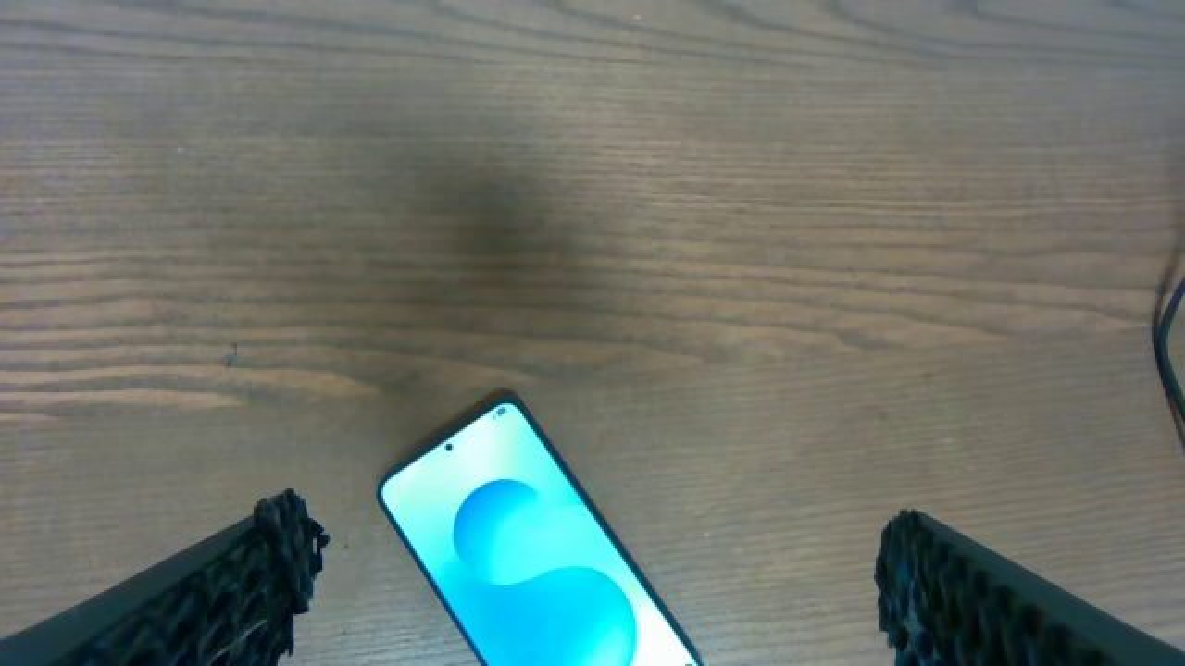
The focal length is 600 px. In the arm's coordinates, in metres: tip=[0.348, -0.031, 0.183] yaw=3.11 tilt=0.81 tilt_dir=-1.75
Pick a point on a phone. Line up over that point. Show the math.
Phone: at (541, 585)
Spot straight below the gripper: (529, 547)
Offset right in the picture ≈ 0.007 m
Offset up in the picture ≈ -0.016 m
Picture right, in the arm's axes = (cos(yaw), sin(yaw)) = (cos(3.11), sin(3.11)) = (-1.000, 0.032)
Picture up, in the arm's axes = (-sin(yaw), cos(yaw)) = (-0.032, -1.000)
Move = offset right · picture right + offset up · picture up = 0.007 · (-1.000, 0.032) + (-0.016) · (-0.032, -1.000) = (-0.006, 0.016) m
Target = tip + move = (0.348, -0.031) + (-0.006, 0.016) = (0.342, -0.015) m
Distance to move = √((-0.006)² + 0.016²) = 0.017 m
Lined up before the move (within 0.02 m)? 0.017 < 0.02, so yes
